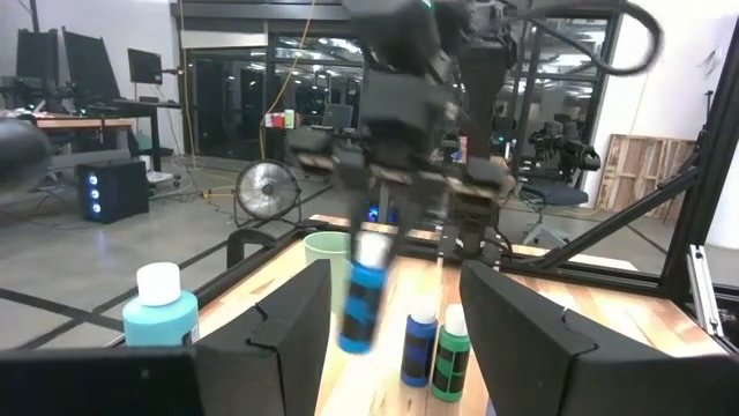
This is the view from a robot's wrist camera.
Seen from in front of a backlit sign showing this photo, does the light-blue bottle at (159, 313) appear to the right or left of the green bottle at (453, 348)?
Left
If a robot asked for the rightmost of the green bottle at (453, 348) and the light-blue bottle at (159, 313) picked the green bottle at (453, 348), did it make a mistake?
No
